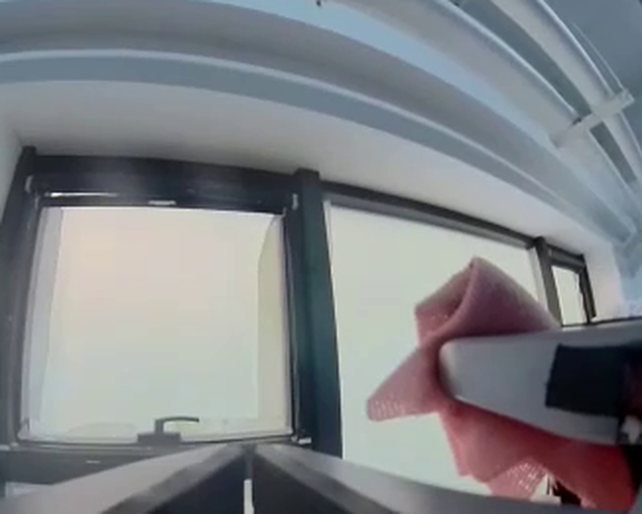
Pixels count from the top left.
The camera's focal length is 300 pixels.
Input: Which is nearer to us in this shot, pixel <499, 320> or pixel <509, 268>?
[A] pixel <499, 320> [B] pixel <509, 268>
Output: [A]
Input: Hey, which is nearer the camera, pixel <410, 192> or pixel <75, 231>?
[A] pixel <75, 231> [B] pixel <410, 192>
Output: [A]
Input: Estimate depth: pixel <284, 327>.
[A] 1.471 m [B] 0.312 m [C] 0.878 m [D] 0.524 m
Output: [C]
Input: What's the depth to pixel <197, 404>?
[A] 0.690 m [B] 1.459 m
Output: [A]
